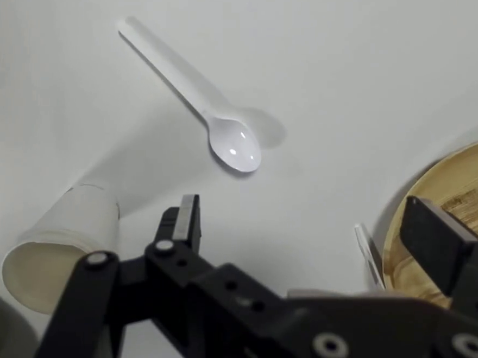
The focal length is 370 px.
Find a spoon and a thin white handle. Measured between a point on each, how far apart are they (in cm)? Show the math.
Spoon: at (234, 144), depth ≈ 32.9 cm
Thin white handle: at (186, 79), depth ≈ 31.9 cm
Gap in the image plane ≈ 6.9 cm
Depth gap = 32.9 - 31.9 = 1.0 cm
Distance = √(gap in the image plane² + depth gap²) = √(6.9² + 1.0²) = 7.0 cm
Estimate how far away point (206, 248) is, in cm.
40.0
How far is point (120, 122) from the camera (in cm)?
33.4
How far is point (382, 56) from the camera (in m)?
0.318
